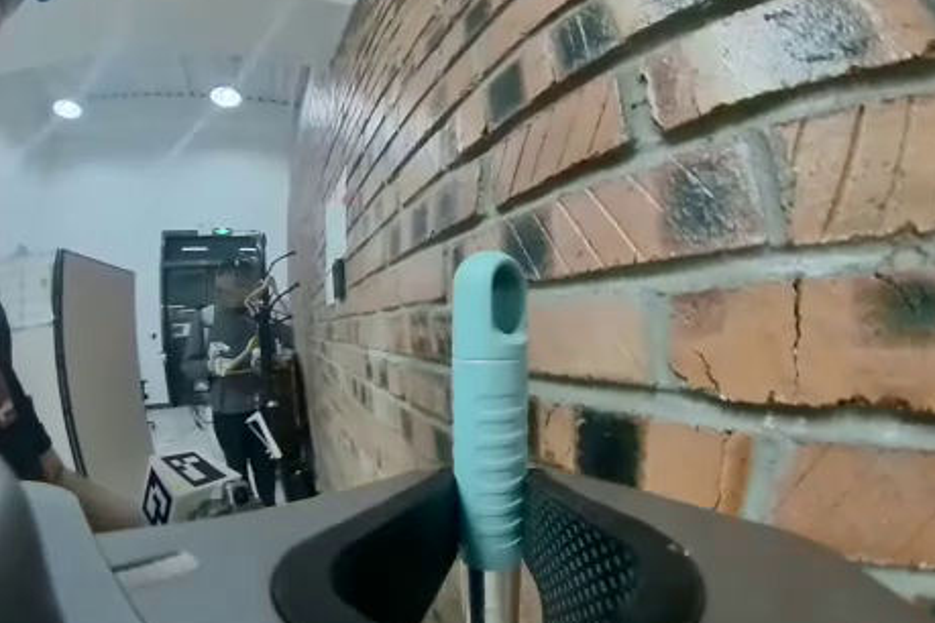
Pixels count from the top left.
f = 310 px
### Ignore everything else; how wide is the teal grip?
approx. 2.3 cm

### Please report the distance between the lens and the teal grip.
approx. 9.5 cm

